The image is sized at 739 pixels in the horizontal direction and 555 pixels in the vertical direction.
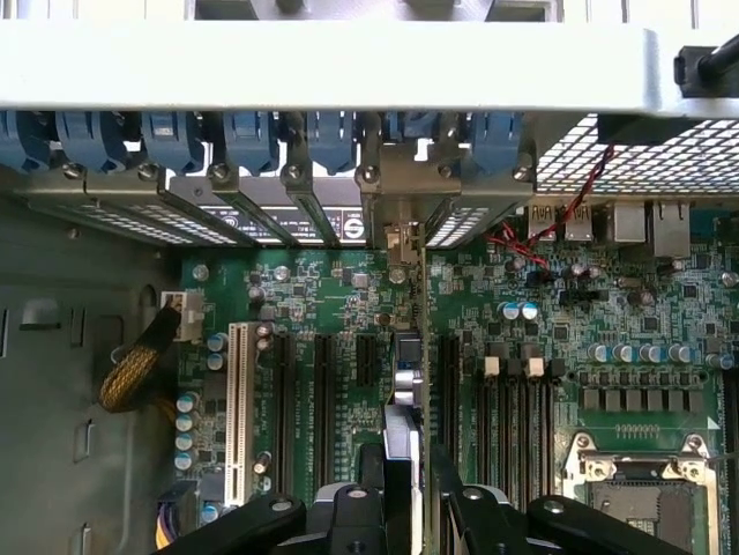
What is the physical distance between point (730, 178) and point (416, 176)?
0.138 m

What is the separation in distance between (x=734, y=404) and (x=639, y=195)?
0.118 m

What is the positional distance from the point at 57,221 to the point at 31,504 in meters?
0.092

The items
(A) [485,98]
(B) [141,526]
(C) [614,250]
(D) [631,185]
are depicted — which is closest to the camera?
(A) [485,98]

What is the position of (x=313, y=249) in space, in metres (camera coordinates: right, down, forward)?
(-0.028, -0.017, 0.234)

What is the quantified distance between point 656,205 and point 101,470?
0.857ft

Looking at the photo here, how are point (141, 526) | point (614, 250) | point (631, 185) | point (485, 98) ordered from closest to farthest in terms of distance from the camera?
point (485, 98), point (631, 185), point (141, 526), point (614, 250)

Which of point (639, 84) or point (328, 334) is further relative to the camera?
point (328, 334)

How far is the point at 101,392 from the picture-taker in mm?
164

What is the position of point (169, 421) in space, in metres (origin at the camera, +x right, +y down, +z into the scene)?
(-0.100, 0.069, 0.226)

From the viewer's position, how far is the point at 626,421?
226mm

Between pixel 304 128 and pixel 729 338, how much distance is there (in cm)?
23.9

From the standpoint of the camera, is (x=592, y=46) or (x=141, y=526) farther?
(x=141, y=526)

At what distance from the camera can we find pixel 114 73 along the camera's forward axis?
8.1 cm

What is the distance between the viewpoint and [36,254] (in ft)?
0.469

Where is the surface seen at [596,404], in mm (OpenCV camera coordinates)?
(112, 60, 222)

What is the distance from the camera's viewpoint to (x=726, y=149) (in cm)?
14.3

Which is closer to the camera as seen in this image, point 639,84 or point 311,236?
point 639,84

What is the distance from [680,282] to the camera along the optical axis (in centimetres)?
23.2

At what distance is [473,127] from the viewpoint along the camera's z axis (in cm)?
11.1

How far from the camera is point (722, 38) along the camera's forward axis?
0.276 feet

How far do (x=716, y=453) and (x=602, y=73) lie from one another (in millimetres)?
231

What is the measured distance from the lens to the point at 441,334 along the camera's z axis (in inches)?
9.07
